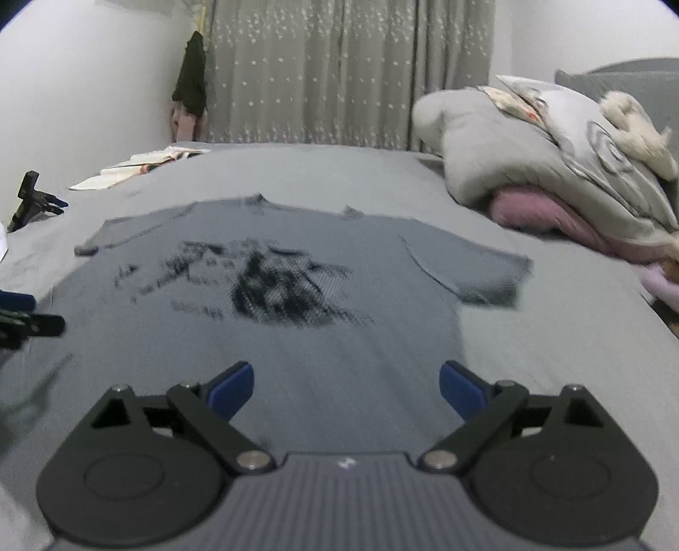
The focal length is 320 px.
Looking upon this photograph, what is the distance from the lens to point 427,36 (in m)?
1.736

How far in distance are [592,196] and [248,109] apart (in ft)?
8.191

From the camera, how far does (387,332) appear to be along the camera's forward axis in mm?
259

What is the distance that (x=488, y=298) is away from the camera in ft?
1.024

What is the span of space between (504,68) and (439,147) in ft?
6.089

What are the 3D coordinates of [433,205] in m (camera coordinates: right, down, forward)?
(0.179, -0.181, 0.623)

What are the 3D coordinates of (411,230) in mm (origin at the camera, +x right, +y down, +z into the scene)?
(94, -90, 448)

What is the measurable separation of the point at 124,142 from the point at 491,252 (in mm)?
2377

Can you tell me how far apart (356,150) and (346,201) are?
0.795m

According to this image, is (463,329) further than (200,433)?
Yes

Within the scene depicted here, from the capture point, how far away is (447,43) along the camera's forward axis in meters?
1.764

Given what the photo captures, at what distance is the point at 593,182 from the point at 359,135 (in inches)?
81.65

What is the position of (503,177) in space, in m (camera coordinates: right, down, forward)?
(0.305, -0.224, 0.534)

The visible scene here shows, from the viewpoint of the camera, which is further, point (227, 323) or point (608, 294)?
point (608, 294)

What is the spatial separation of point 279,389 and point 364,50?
2.519 m

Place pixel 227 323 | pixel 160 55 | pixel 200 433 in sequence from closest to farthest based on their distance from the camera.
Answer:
pixel 200 433
pixel 227 323
pixel 160 55

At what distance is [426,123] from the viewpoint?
0.908 metres

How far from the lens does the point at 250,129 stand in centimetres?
225.2

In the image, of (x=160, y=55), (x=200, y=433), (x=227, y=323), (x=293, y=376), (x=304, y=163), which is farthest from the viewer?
(x=160, y=55)

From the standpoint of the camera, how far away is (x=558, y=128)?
0.497m

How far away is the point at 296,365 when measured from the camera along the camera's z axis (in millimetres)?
221

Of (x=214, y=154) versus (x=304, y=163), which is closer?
(x=304, y=163)

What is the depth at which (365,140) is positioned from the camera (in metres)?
2.240
